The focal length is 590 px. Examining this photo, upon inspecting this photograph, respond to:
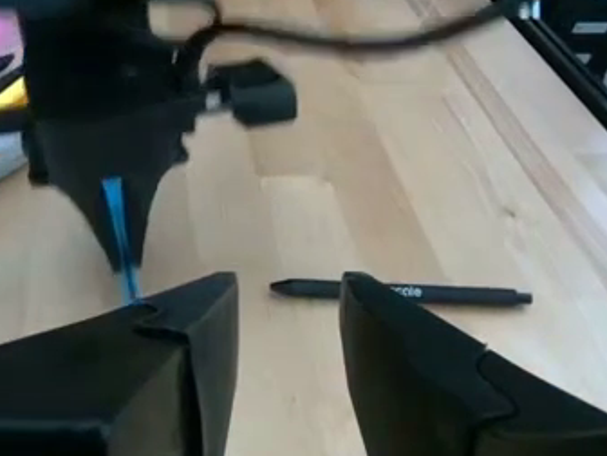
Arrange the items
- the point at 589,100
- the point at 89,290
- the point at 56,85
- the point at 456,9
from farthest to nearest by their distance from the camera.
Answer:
the point at 456,9
the point at 589,100
the point at 89,290
the point at 56,85

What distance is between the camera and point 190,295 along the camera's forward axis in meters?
0.09

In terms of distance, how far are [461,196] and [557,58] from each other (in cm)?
22.7

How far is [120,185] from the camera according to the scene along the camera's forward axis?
267 millimetres

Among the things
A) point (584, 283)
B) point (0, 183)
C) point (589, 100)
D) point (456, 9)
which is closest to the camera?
point (0, 183)

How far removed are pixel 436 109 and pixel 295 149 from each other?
0.13 m

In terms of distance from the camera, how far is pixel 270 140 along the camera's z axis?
41.1cm

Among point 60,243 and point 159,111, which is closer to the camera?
point 159,111

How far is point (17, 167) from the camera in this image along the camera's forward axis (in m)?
0.34

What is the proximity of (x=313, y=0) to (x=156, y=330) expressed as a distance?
21.23 inches

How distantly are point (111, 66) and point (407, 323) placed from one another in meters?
0.19

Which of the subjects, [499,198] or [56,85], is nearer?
[56,85]

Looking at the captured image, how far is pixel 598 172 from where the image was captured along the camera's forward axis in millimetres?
448

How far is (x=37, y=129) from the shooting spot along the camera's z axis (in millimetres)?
229

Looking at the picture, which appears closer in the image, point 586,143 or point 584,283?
point 584,283

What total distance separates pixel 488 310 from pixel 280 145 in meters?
0.17

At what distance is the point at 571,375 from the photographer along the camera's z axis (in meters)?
0.33

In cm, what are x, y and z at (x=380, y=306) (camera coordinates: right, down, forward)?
(1.1, 1.2, 9.2)

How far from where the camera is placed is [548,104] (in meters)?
0.50

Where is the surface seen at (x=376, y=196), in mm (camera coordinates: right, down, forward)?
(46, -21, 392)

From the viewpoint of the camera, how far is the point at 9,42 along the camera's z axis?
41.8cm

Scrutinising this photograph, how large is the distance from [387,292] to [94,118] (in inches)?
6.84

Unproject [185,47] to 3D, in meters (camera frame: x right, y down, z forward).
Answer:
(-0.049, -0.075, 0.236)
